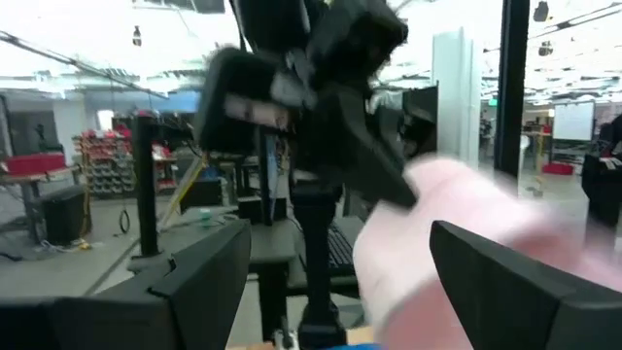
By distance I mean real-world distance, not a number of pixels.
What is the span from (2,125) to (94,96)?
104.3 cm

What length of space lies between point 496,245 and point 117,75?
513.7cm

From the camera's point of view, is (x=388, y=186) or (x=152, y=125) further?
(x=152, y=125)

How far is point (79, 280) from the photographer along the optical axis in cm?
277.7

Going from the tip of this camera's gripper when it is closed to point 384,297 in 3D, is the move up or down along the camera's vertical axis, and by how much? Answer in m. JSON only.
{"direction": "down", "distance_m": 0.038}

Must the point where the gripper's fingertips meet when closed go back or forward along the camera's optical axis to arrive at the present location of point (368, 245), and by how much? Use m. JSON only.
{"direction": "forward", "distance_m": 0.069}

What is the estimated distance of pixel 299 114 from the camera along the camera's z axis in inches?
7.95

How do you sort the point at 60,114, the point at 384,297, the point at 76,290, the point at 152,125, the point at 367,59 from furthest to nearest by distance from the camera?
the point at 60,114 → the point at 76,290 → the point at 152,125 → the point at 367,59 → the point at 384,297

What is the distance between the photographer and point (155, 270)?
68 millimetres

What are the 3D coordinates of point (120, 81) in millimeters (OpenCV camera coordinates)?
(-2615, -1310, 4234)

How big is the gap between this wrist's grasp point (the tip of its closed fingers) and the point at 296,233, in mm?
967

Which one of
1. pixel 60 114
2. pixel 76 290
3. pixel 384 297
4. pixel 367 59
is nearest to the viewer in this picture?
pixel 384 297

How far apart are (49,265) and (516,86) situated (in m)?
4.018

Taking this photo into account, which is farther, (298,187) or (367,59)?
(298,187)

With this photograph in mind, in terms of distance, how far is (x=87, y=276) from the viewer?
283.5 cm

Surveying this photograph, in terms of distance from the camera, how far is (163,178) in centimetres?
463.6

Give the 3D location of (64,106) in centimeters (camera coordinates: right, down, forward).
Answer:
(-339.1, -97.0, 423.8)

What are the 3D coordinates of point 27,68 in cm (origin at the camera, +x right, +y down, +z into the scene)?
(-357.5, -136.5, 389.8)

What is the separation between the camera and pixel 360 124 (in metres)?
0.192

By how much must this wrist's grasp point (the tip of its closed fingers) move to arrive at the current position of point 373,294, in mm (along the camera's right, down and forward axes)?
(20, 39, 48)

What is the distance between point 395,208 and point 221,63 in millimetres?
120

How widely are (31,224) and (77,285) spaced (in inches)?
55.05

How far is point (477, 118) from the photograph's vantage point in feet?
12.448

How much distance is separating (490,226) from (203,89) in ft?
0.508

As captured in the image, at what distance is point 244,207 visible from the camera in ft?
3.777

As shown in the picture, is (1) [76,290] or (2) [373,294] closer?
(2) [373,294]

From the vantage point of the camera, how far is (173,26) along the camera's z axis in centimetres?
415.1
